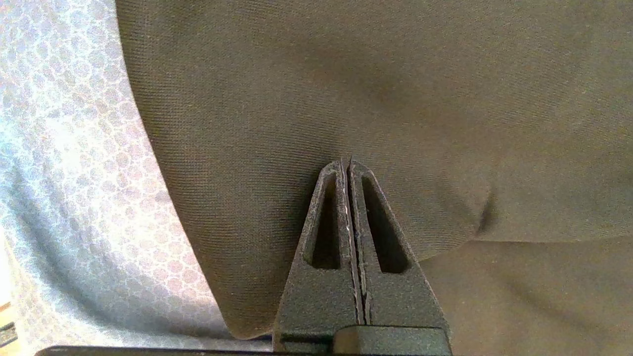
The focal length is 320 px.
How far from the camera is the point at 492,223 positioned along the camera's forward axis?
0.511 ft

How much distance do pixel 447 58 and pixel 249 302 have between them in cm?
11.7

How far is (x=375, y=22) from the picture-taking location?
113 millimetres

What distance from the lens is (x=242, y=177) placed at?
0.11 metres

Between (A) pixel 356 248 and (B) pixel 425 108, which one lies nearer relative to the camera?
(A) pixel 356 248

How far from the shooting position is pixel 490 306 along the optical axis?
0.598 feet

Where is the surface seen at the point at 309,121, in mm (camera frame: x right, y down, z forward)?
(-3, -22, 118)

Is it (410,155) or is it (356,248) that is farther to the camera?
(410,155)

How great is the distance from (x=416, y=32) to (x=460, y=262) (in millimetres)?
120

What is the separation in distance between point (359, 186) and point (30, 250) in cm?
14.0

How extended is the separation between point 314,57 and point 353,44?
1.5 centimetres

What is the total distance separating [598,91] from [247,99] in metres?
0.15

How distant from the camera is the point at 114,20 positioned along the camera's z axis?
0.12 m

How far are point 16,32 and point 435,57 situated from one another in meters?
0.17

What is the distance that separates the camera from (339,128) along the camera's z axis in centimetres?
12.5

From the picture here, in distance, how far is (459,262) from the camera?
0.17 metres

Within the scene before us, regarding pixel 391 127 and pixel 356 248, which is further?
pixel 391 127

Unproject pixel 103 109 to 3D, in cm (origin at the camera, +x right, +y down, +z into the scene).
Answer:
(-8.6, -3.0, 12.8)

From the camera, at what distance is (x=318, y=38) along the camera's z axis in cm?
11.2

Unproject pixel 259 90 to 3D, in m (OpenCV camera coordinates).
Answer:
(-0.019, -0.031, 0.109)

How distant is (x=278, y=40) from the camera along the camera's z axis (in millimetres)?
109
